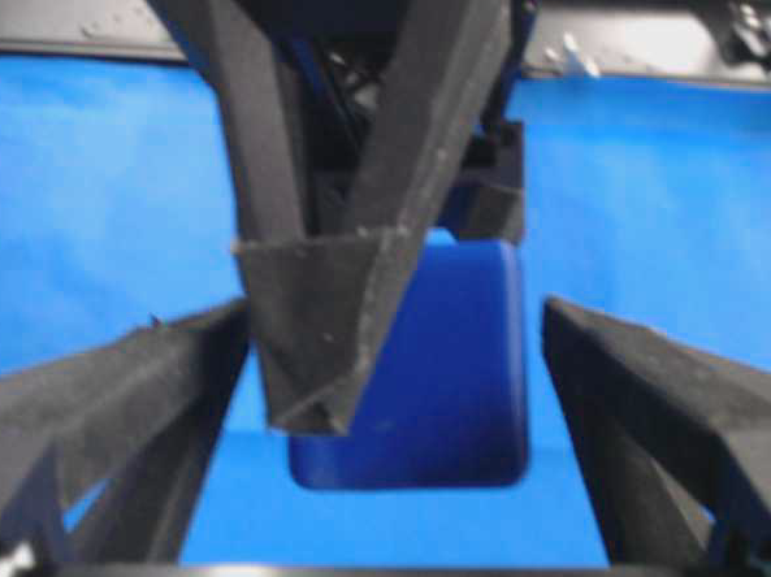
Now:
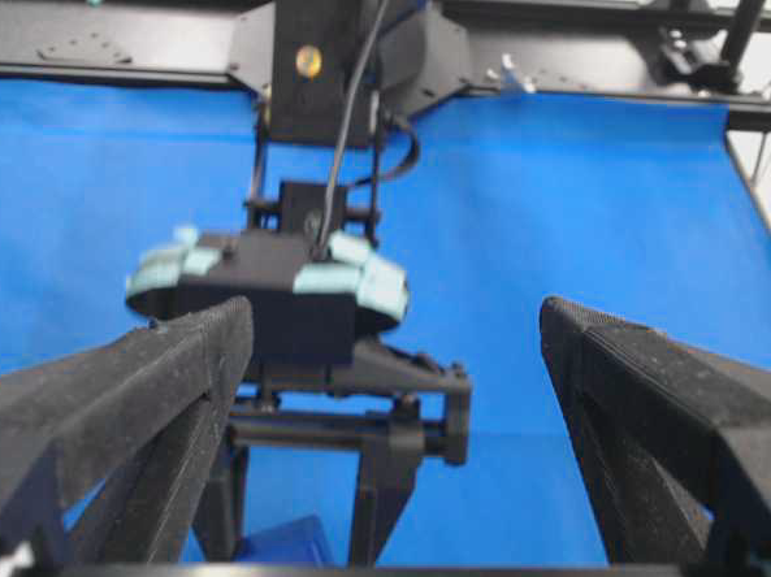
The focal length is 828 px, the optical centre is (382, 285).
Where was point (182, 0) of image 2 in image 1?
out of view
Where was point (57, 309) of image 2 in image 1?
[101, 304]
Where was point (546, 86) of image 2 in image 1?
[609, 67]
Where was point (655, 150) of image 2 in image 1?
[725, 137]
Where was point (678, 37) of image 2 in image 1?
[749, 13]
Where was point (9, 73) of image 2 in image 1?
[53, 52]
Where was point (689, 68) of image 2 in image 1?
[763, 48]
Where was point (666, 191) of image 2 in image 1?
[736, 183]
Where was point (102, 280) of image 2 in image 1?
[146, 272]
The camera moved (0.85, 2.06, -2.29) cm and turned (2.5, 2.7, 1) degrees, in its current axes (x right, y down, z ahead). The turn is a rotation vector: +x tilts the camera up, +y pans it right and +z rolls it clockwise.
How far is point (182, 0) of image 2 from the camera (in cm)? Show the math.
In image 1: out of view, so can't triangulate
Estimated depth ≈ 77.8 cm
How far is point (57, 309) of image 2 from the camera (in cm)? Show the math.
In image 1: (101, 304)
Lens distortion: small
Without the rotation = (101, 304) rotated by (-2.5, -2.7, -1) degrees = (57, 346)
Shift in y = 346 - 309 = 37 px
Pixels from centre = 346 - 285 = 61 px
Depth = (focal length × move down - pixels from centre × move ahead) / shift = (828 × 2.06 - 61 × (-2.29)) / 37 = (1705.68 - (-139.69)) / 37 = 1845.37 / 37 = 49.9 cm
